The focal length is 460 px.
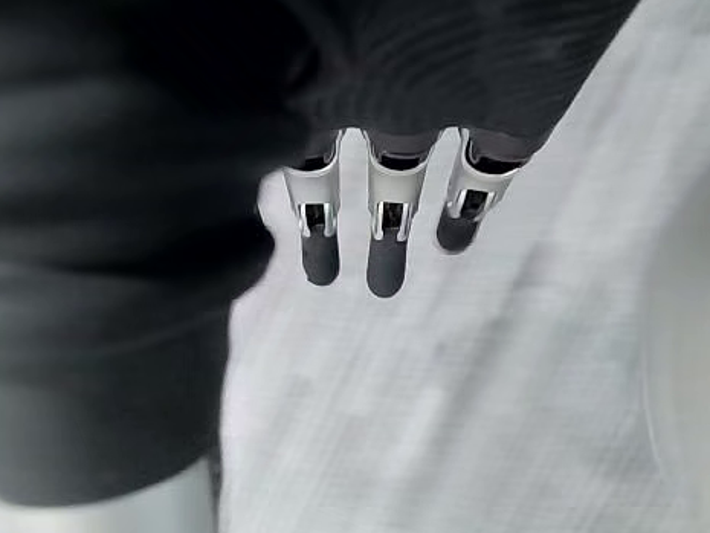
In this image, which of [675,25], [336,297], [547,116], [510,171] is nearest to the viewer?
[547,116]

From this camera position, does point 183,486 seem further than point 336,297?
No

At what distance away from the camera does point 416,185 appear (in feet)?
0.462

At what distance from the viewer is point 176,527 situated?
5.9cm

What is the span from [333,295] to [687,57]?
52.0 cm

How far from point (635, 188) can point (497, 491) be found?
38.2 cm

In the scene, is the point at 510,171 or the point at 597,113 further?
the point at 597,113

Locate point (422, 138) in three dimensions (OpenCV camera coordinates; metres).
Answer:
(0.015, -0.029, 0.109)

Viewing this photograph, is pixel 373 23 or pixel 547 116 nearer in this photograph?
pixel 373 23

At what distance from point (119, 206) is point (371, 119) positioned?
0.157 feet

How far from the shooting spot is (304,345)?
726 mm

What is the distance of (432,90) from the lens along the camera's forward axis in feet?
0.252

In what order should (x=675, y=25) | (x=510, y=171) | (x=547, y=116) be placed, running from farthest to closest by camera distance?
(x=675, y=25) > (x=510, y=171) > (x=547, y=116)

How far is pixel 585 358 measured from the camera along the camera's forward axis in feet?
1.680

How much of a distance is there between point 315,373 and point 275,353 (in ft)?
0.292

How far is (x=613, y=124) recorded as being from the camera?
1.805 feet

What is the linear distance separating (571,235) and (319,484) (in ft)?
1.601

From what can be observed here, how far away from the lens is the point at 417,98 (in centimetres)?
7.9

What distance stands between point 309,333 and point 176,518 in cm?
67.3

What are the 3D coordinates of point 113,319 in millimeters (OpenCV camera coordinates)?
(-26, 6, 49)

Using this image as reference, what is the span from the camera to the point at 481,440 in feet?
1.810

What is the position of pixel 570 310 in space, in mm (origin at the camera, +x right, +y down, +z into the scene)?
(248, 52, 531)

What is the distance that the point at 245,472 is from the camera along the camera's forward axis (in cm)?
74.6
